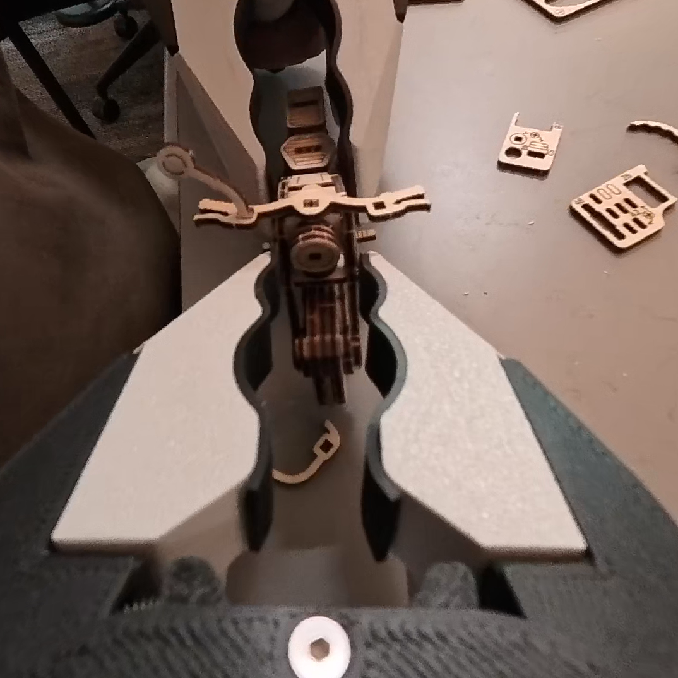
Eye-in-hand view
further back: the point at [115, 550] or the point at [145, 96]: point at [145, 96]
the model seen at [322, 324] camera distance (cm): 14.0
viewer distance to the point at [276, 89] (cm): 26.0
camera range to the point at [220, 520] (cm): 6.9
the model seen at [322, 324]–the point at [276, 89] distance (cm): 17.8
depth reading for the point at [539, 576] (cm): 6.4
foreground pick, the point at [259, 432] vs the point at [378, 265]: point at [259, 432]
